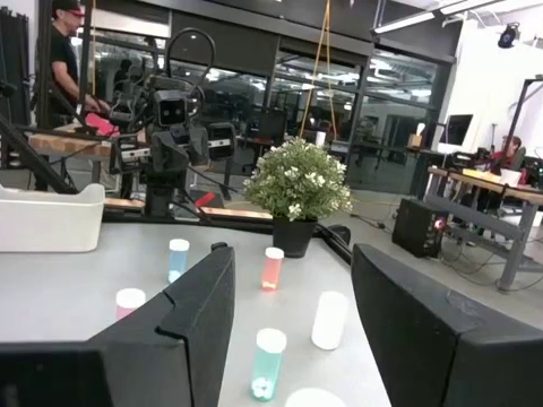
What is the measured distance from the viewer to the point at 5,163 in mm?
1639

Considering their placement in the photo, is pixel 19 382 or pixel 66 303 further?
pixel 66 303

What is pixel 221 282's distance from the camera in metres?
0.084

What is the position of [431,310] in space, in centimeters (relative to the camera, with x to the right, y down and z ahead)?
(2.9, 1.9, 6.7)

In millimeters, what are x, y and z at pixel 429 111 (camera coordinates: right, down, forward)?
(2186, -1282, 5113)

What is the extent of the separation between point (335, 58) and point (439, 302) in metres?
5.040

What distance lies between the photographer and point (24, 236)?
1.690ft

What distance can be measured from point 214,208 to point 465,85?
5070mm

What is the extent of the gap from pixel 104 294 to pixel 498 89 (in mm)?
5440

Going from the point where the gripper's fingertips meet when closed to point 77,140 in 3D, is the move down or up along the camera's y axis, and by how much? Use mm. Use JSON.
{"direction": "up", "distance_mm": 294}

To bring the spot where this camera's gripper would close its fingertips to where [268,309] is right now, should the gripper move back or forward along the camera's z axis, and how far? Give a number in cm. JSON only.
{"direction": "forward", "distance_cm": 38.7}

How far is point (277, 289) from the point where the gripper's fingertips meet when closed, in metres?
0.454

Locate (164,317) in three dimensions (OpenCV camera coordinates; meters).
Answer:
(-0.019, 0.020, 0.065)

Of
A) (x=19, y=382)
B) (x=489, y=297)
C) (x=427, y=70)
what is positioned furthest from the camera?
(x=427, y=70)

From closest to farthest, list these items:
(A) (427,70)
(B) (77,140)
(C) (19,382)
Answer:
(C) (19,382), (B) (77,140), (A) (427,70)

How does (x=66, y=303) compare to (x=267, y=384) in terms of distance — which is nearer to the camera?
(x=267, y=384)

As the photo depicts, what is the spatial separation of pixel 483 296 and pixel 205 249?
269.0cm

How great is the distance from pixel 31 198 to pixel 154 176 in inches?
8.24

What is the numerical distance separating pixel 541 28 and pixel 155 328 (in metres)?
5.728

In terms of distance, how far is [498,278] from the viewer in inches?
120.12

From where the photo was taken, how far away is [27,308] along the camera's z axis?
1.333 feet

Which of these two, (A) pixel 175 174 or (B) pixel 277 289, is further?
(A) pixel 175 174

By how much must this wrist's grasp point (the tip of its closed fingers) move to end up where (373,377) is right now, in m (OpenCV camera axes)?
(0.100, 0.168, 0.285)

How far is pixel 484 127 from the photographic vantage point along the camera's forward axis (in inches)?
187.55

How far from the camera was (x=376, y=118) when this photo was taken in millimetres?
4993

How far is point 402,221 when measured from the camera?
3.582 metres

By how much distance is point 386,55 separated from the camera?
4.812 metres
